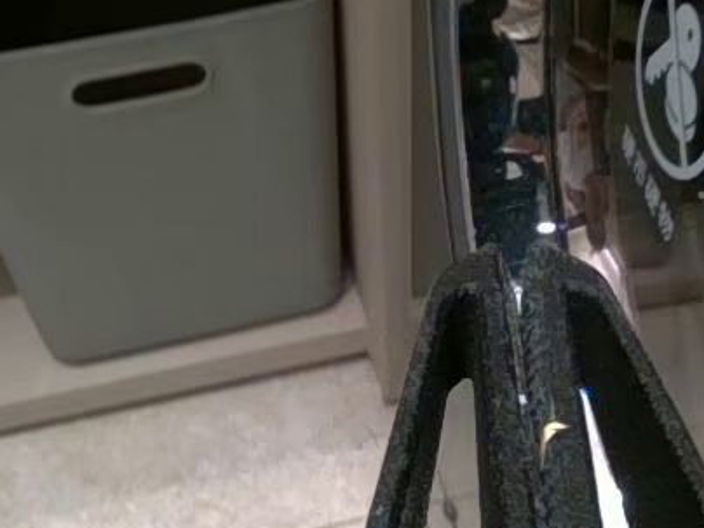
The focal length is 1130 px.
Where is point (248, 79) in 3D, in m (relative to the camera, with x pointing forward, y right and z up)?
(0.704, -0.060, 0.111)

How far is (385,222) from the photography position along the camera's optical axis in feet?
2.43

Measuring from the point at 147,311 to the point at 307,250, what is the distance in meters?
0.13

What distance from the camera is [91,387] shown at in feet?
2.86

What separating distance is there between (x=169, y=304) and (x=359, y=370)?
0.16 m

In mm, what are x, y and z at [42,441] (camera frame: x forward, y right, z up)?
(876, -232, -136)

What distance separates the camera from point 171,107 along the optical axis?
0.71 metres

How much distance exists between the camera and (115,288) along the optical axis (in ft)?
2.68

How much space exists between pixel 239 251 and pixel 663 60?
1.824 feet

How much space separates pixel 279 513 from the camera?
82.9 centimetres

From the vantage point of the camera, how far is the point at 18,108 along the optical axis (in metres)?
0.68

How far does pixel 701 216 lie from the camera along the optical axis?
0.907 ft

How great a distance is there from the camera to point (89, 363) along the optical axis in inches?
34.48

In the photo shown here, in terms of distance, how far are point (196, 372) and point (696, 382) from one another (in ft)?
2.06

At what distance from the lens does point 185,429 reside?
0.88 meters

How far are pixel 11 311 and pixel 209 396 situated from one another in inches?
6.68

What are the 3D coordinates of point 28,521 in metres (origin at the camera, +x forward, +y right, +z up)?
(0.835, -0.232, -0.188)
